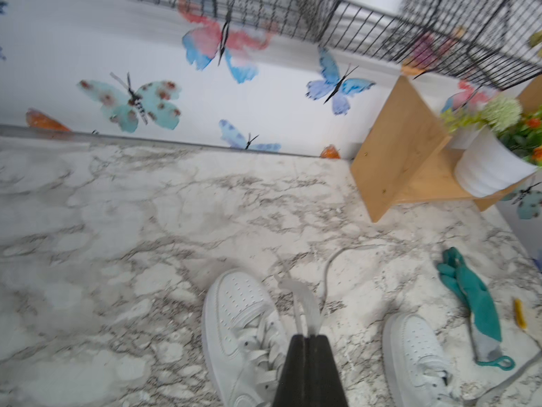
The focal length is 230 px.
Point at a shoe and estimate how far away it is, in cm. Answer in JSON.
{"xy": [418, 368], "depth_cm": 31.5}
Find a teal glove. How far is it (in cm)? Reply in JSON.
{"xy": [460, 279], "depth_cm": 45.8}
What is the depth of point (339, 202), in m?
0.521
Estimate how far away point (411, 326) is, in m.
0.358
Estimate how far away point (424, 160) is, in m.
0.381
